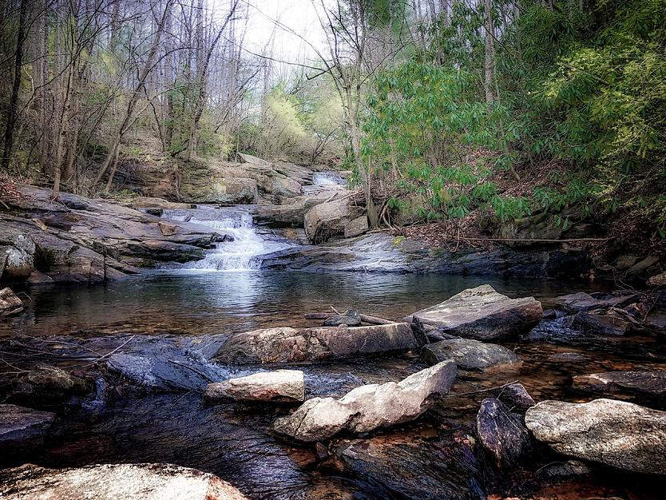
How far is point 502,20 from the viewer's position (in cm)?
1089

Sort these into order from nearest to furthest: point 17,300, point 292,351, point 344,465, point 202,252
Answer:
point 344,465, point 292,351, point 17,300, point 202,252

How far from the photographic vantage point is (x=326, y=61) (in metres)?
10.6

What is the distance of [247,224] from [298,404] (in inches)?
567

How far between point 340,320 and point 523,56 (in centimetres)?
943

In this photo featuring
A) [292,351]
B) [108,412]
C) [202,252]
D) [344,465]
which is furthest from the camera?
[202,252]

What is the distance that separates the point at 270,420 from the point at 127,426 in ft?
3.14

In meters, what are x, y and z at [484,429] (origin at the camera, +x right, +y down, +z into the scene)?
(0.88, 1.04, 2.16)

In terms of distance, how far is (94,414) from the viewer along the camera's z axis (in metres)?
2.62

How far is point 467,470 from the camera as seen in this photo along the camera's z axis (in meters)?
1.98

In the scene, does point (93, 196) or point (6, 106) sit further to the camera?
point (93, 196)

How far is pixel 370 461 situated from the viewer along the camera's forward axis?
2004 mm

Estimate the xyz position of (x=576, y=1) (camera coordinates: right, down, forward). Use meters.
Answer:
(6.35, -6.49, 9.53)

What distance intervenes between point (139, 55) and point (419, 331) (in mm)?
14989

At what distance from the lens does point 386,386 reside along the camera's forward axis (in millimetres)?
2524

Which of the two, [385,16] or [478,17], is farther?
[385,16]

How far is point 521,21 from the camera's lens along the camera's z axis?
9.48m

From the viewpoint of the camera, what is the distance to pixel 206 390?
2.90 m

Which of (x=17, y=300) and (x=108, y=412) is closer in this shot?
(x=108, y=412)

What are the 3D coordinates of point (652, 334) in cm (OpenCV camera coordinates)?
(373, 98, 435)

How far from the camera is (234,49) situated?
24.7 meters

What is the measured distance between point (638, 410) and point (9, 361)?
16.2 feet

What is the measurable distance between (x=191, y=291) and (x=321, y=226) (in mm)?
7676
